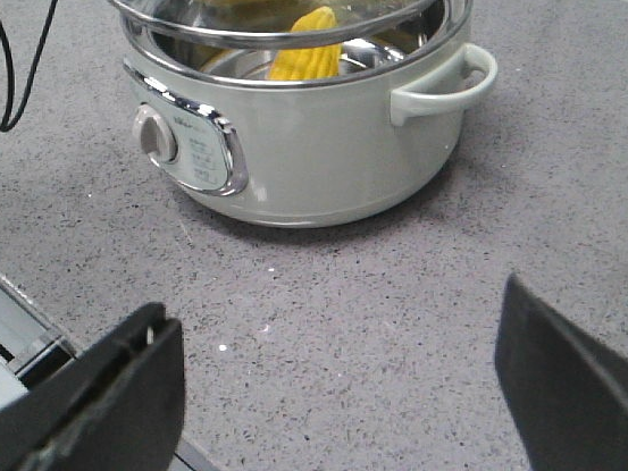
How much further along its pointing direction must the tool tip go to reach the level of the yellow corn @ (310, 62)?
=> Depth-wise, along the approach, the yellow corn @ (310, 62) lies in front of the fingers by 310 mm.
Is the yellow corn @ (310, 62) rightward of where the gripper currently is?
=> no
